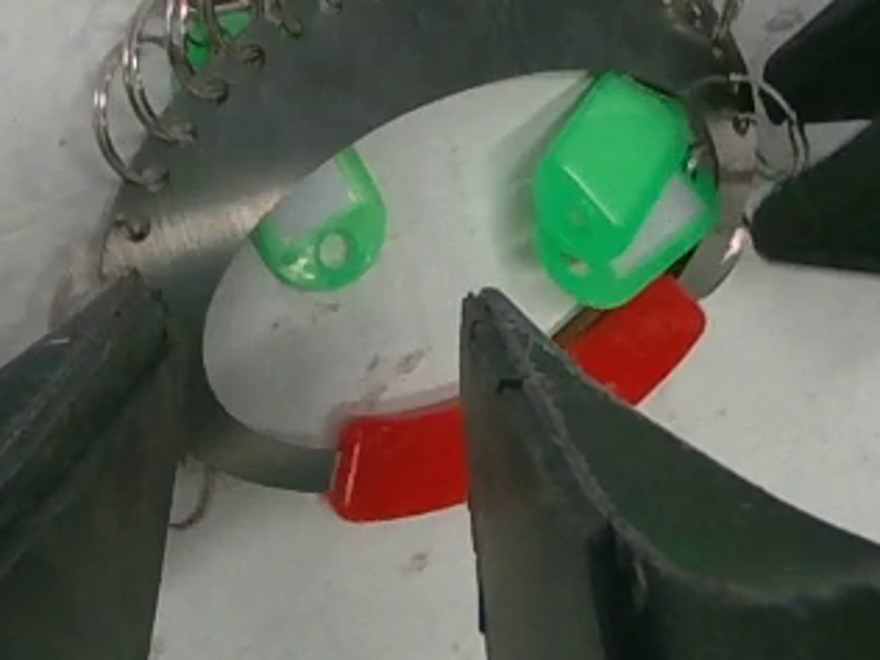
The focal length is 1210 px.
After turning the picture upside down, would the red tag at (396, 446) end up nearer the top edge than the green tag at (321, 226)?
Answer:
Yes.
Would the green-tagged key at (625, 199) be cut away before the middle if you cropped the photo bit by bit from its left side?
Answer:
No.
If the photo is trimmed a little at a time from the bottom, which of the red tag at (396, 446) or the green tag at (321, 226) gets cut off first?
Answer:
The red tag.
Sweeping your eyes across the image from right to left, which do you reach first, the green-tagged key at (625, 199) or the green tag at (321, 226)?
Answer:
The green-tagged key.
